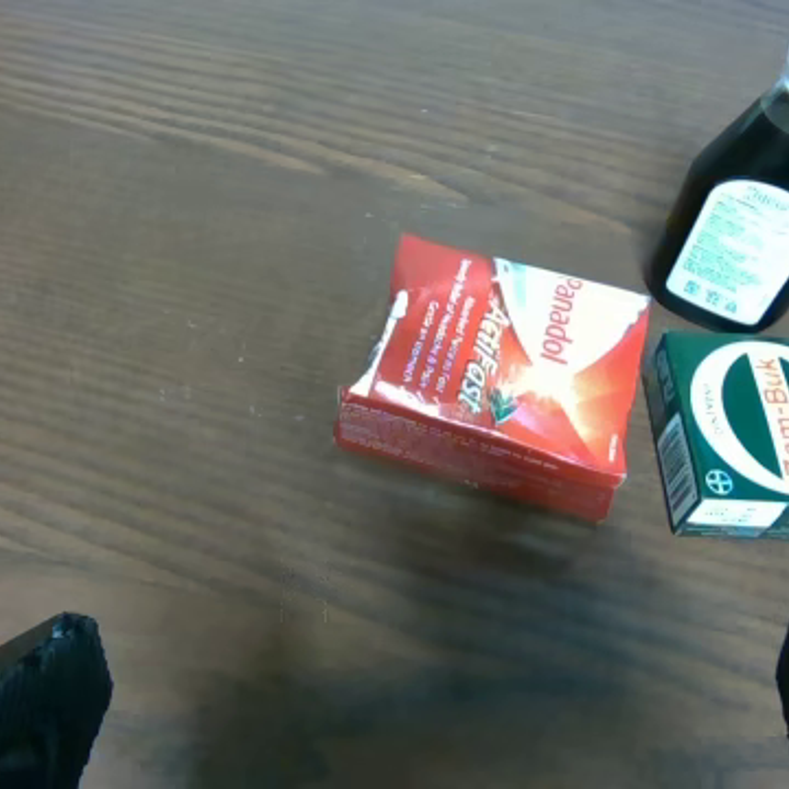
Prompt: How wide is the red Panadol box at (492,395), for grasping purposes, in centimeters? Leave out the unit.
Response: 7.5

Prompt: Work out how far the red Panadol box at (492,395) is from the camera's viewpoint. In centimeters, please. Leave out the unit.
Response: 20.6

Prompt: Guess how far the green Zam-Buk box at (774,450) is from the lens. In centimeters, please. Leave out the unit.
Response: 21.1

